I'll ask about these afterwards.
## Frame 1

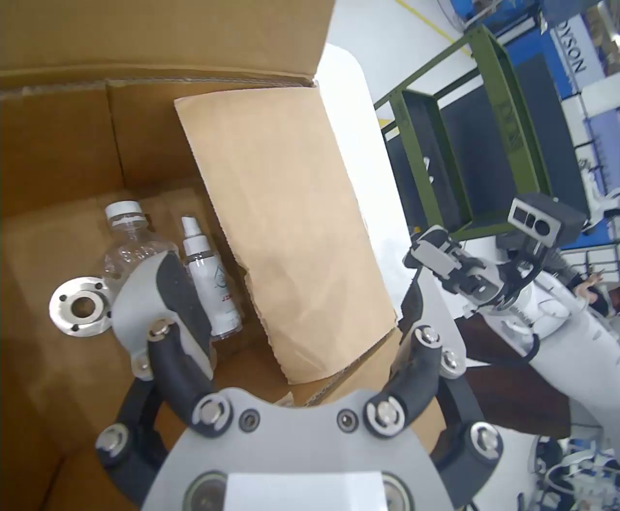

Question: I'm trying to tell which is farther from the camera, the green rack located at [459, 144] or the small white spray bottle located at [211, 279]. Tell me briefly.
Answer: The green rack, by depth.

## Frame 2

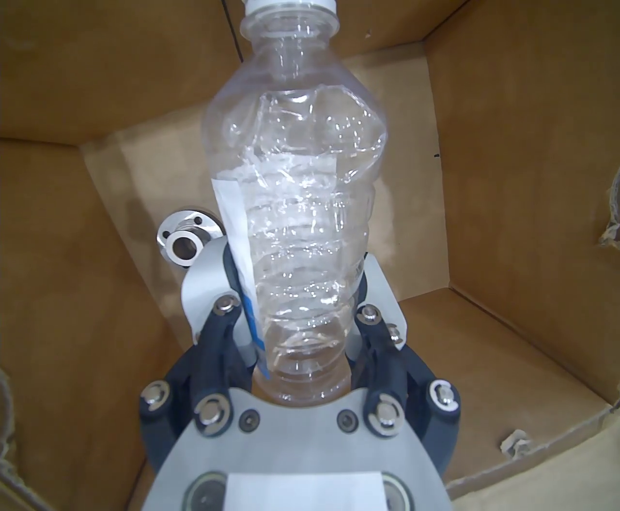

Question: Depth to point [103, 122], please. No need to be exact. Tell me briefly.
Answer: I'd estimate 16cm.

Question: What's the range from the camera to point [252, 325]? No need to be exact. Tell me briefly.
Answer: Somewhere near 10cm.

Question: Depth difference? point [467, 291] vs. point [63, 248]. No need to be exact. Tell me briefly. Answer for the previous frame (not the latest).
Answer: Depth difference is 5cm.

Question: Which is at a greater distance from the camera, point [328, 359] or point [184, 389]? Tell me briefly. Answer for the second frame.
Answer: Point [328, 359] is the more distant one.

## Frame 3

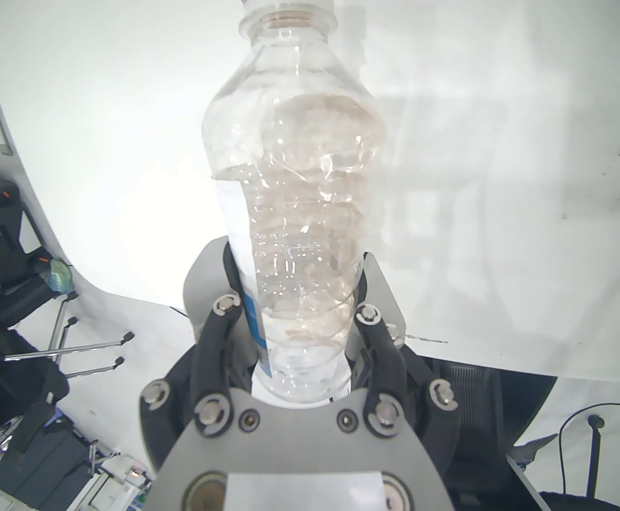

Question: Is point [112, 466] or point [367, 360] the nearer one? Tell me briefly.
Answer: It looks like point [367, 360] is nearer.

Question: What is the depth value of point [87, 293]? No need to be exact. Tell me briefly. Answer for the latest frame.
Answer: Depth: 145cm.

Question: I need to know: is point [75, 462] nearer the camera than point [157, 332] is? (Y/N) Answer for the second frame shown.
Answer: Y.

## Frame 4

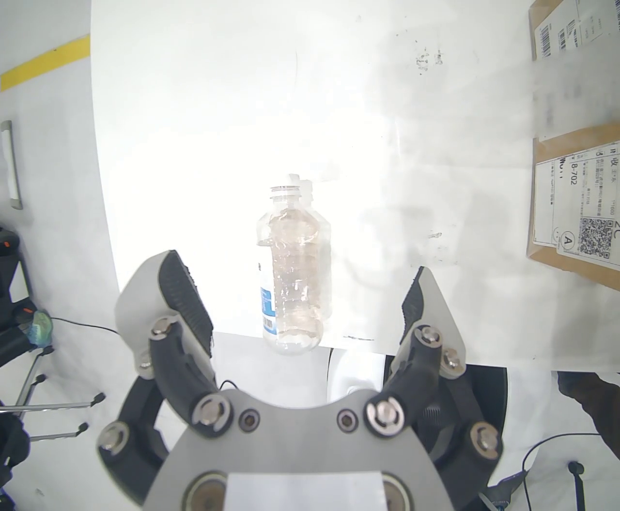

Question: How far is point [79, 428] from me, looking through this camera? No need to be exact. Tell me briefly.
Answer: 146cm.

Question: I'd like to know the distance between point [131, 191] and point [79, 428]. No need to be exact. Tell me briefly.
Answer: Roughly 219cm in a straight line.

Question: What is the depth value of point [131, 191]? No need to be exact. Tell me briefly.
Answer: Approximately 30cm.

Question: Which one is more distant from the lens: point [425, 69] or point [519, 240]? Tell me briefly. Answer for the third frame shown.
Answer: Probably point [519, 240].

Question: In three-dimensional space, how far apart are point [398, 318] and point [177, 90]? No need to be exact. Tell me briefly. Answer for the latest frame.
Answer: 37cm

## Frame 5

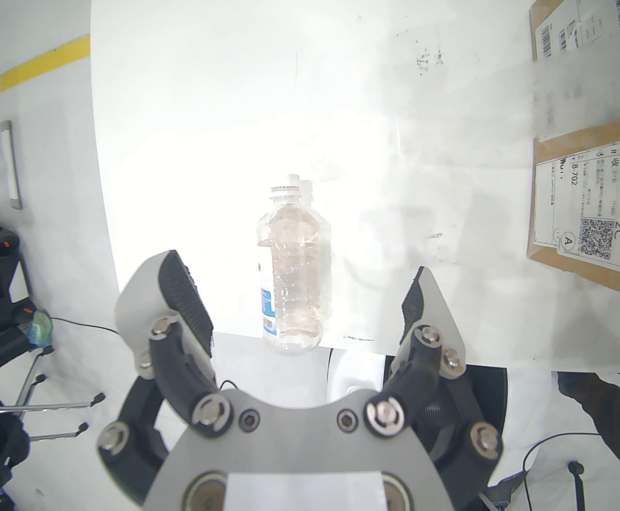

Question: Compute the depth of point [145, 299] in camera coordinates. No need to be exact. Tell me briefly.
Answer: It's about 9cm away.

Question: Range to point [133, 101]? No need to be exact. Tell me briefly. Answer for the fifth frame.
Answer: Its depth is about 27cm.

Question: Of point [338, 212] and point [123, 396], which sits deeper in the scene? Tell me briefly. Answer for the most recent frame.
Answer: It's point [123, 396].

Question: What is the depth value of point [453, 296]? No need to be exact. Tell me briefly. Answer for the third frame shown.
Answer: 14cm from the camera.

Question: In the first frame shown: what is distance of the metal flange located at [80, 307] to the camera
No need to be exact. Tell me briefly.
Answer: I'd say 20cm.

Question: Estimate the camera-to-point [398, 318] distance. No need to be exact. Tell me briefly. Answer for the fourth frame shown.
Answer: I'd say 27cm.

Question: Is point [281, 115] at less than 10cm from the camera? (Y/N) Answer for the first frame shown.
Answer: N.

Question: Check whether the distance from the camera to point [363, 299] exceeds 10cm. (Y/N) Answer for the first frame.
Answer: Y.

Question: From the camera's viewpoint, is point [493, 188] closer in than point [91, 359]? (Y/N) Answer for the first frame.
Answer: N.

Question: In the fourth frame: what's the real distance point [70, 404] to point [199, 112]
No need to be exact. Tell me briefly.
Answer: Close to 197cm.

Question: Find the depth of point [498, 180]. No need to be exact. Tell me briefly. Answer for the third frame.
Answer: Close to 11cm.

